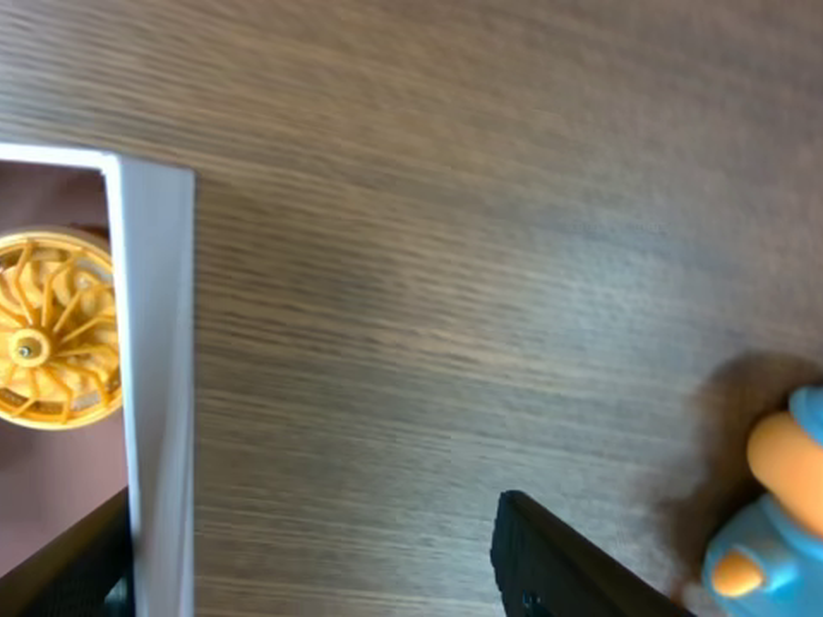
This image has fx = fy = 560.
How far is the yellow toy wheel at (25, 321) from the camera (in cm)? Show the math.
Physical size: about 5.0 cm
Edge pixels: (19, 231), (34, 428)
Apparent size = sqrt((34 - 19)^2 + (428 - 231)^2) = 198 px
Depth = focal length * physical size / apparent size = 560 * 5.0 / 198 = 14.1 cm
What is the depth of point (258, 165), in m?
0.157
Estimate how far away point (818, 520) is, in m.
0.181
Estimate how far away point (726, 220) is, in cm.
18.4
